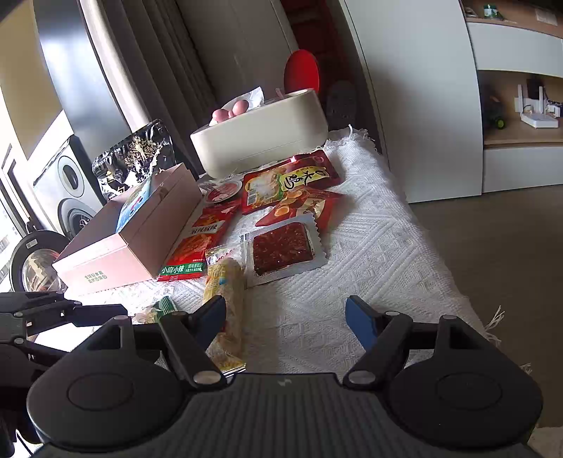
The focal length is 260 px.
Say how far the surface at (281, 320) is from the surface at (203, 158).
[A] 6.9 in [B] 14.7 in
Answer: B
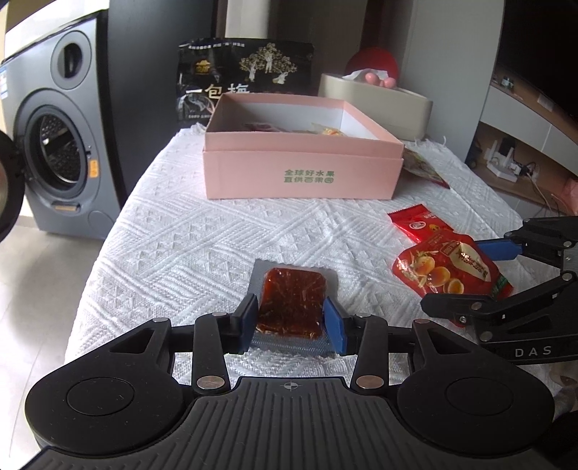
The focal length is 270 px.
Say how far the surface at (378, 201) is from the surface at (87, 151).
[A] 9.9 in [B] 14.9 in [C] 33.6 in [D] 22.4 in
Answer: C
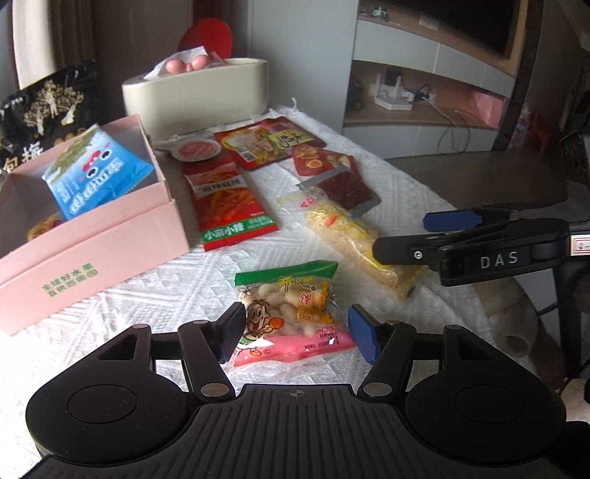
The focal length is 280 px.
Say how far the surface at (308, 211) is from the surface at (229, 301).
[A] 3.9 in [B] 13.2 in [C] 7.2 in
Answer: A
